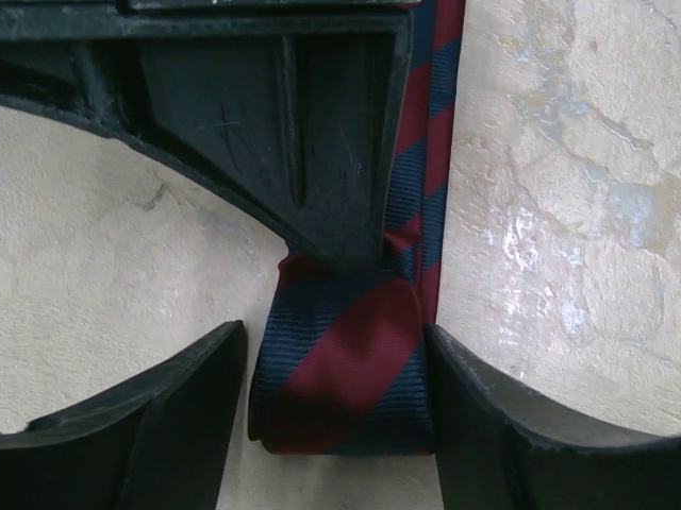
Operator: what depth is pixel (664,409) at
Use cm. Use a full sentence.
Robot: The depth of pixel (664,409) is 14.9 cm.
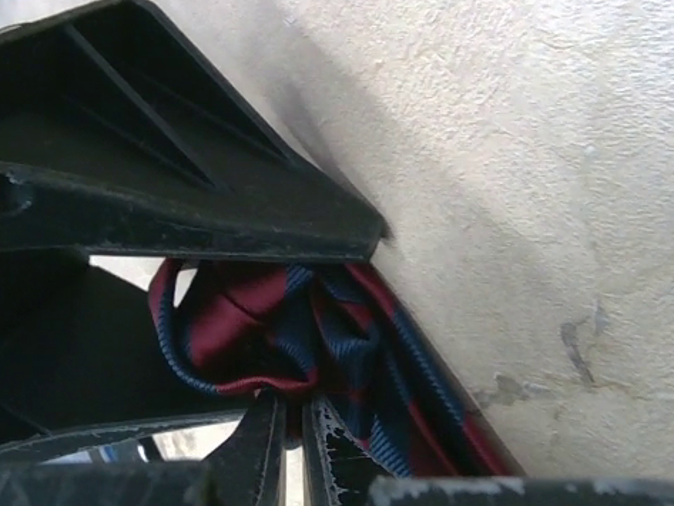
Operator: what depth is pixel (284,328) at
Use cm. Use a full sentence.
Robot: The depth of pixel (284,328) is 14.8 cm.
